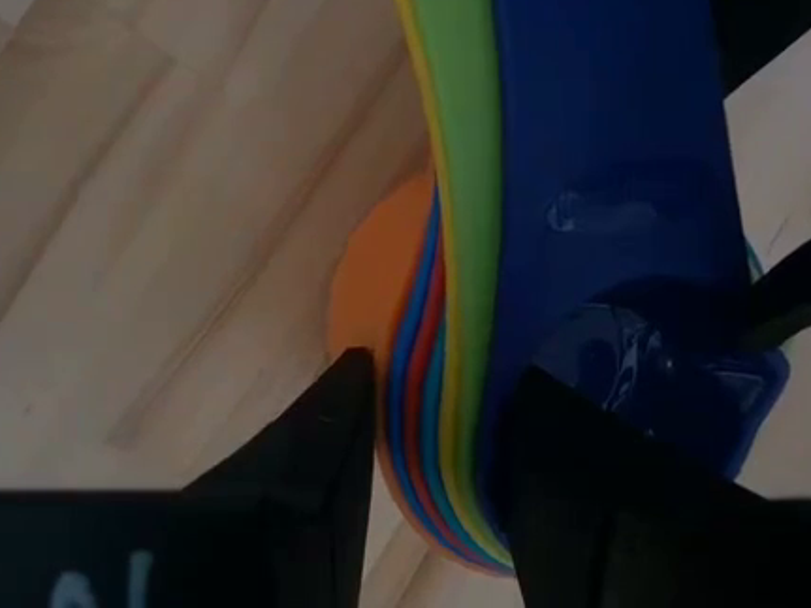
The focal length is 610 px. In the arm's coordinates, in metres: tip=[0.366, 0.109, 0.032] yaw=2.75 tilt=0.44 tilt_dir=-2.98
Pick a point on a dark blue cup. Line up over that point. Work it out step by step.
Dark blue cup: pixel (603, 155)
Spot straight below the gripper: (354, 330)
Gap right in the picture ≈ 0.011 m
Gap up in the picture ≈ 0.038 m
Picture right, in the arm's axes = (cos(yaw), sin(yaw)) = (cos(2.75), sin(2.75)) = (-0.924, 0.382)
Picture up, in the arm's axes = (-sin(yaw), cos(yaw)) = (-0.382, -0.924)
Move = gap right * picture right + gap up * picture up = 0.011 * (-0.924, 0.382) + 0.038 * (-0.382, -0.924) = (-0.025, -0.031) m
New position = tip + move = (0.366, 0.109) + (-0.025, -0.031) = (0.341, 0.078) m
Length of the move = sqrt((-0.025)^2 + (-0.031)^2) = 0.040 m
Lined up already (within 0.02 m)? 0.040 >= 0.02, so no
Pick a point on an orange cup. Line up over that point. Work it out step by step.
Orange cup: pixel (369, 279)
Spot straight below the gripper: (354, 330)
Gap right in the picture ≈ -0.006 m (measured parallel to the ground, though from here the point appears right of the landing spot)
Gap up in the picture ≈ 0.017 m
Picture right, in the arm's axes = (cos(yaw), sin(yaw)) = (cos(2.75), sin(2.75)) = (-0.924, 0.382)
Picture up, in the arm's axes = (-sin(yaw), cos(yaw)) = (-0.382, -0.924)
Move = gap right * picture right + gap up * picture up = -0.006 * (-0.924, 0.382) + 0.017 * (-0.382, -0.924) = (-0.001, -0.018) m
New position = tip + move = (0.366, 0.109) + (-0.001, -0.018) = (0.365, 0.091) m
Length of the move = sqrt((-0.001)^2 + (-0.018)^2) = 0.018 m
Lined up already (within 0.02 m)? 0.018 < 0.02, so yes
